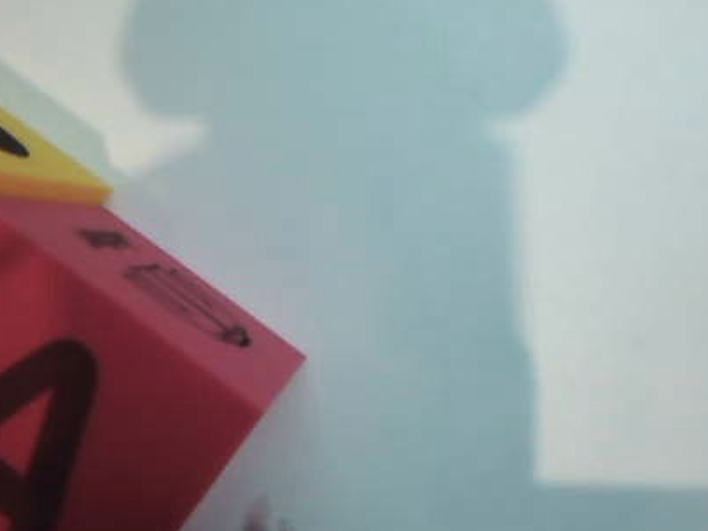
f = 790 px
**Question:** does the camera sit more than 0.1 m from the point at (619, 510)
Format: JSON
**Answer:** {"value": true}

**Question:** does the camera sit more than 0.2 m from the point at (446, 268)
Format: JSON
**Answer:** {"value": false}

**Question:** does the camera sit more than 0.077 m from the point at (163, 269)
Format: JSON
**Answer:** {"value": true}

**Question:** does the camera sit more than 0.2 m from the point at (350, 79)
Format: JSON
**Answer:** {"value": false}

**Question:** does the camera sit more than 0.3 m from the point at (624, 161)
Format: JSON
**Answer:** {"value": false}

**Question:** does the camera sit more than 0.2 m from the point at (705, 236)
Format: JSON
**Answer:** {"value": false}

